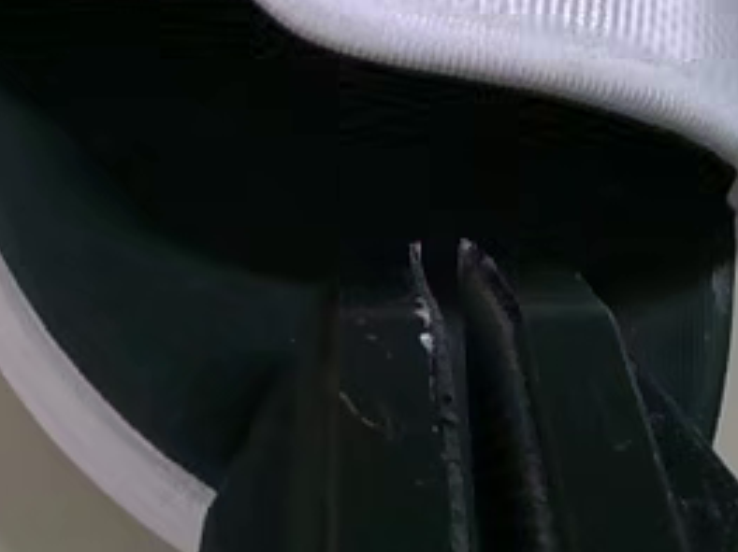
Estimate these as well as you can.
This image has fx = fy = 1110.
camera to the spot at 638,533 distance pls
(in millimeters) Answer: 62 mm
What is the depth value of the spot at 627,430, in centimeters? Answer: 6.7 cm
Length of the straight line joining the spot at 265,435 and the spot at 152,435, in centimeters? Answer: 3.4 cm
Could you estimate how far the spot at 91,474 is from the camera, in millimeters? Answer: 113 mm
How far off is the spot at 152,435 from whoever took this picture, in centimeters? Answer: 10.5 cm
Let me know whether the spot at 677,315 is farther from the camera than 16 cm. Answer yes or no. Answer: No
